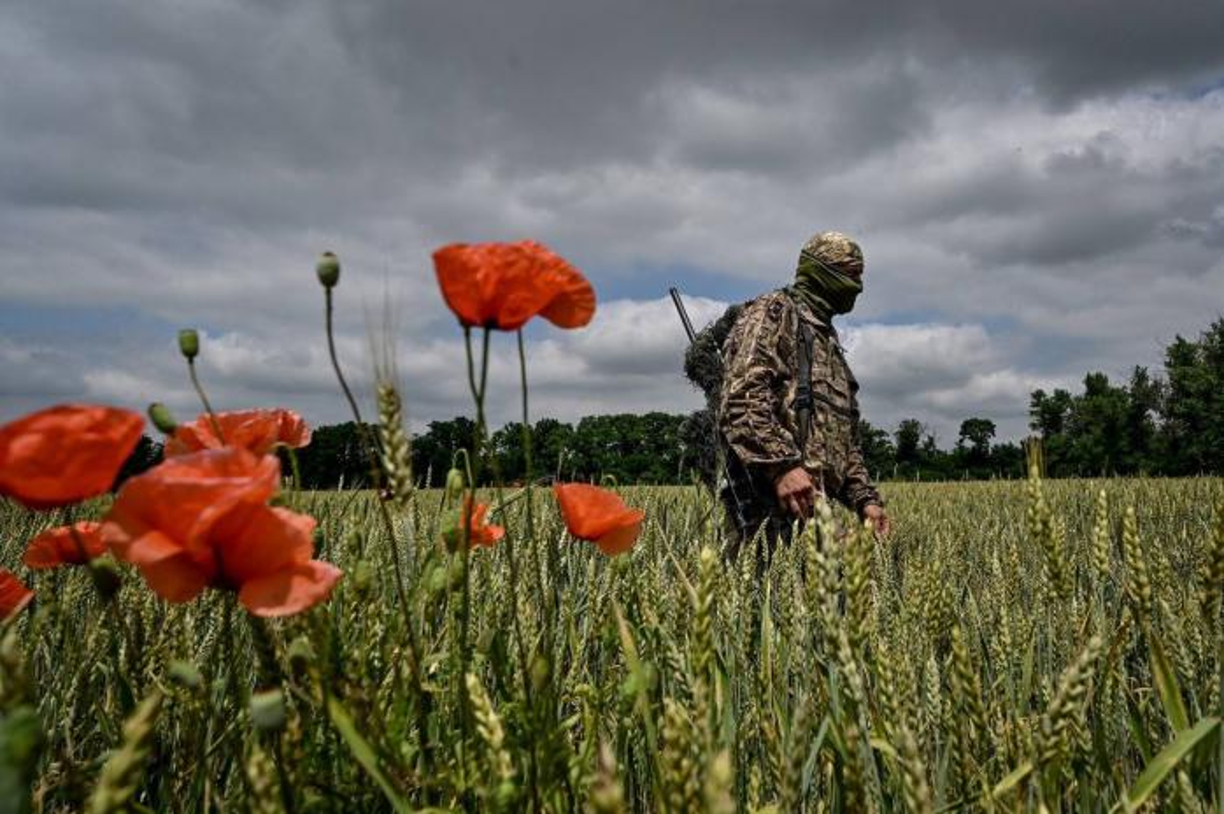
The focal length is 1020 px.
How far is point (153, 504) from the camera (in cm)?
77.3
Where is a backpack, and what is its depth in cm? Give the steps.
Location: (709, 388)
Edge pixels: (700, 481), (730, 306)
Span in pixels = √((730 - 700)² + (481 - 306)²) = 178 px
Real span ≈ 50.7 cm
Depth = focal length · real span / span in pixels = 1020 · 50.7 / 178 = 290.5 cm
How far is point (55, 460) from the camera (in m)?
0.763
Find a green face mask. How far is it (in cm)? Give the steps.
Location: (825, 288)
Edge pixels: (797, 269), (853, 304)
Span in pixels = √((853 - 797)² + (304 - 269)²) = 66 px
Real span ≈ 18.2 cm
Depth = focal length · real span / span in pixels = 1020 · 18.2 / 66 = 281.3 cm
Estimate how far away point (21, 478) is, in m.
0.754
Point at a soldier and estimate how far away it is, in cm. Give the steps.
Location: (795, 400)
Edge pixels: (767, 555), (816, 235)
Span in pixels = √((816 - 767)² + (555 - 235)²) = 324 px
Real span ≈ 81.5 cm
Depth = focal length · real span / span in pixels = 1020 · 81.5 / 324 = 256.6 cm
